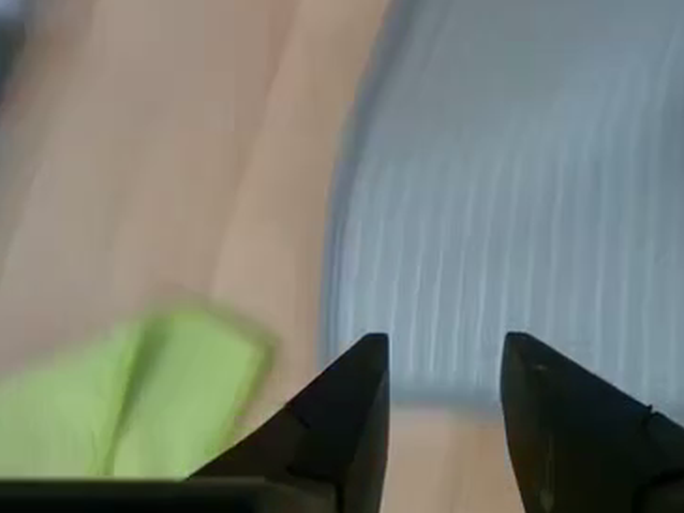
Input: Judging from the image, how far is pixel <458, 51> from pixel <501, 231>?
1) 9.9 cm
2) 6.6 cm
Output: 2) 6.6 cm
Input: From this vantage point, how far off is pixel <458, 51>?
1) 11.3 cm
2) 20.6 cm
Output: 2) 20.6 cm
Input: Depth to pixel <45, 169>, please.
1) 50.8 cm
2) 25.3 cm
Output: 2) 25.3 cm
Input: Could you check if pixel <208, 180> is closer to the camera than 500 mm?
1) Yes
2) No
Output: 1) Yes
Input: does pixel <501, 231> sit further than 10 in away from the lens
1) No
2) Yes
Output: 1) No
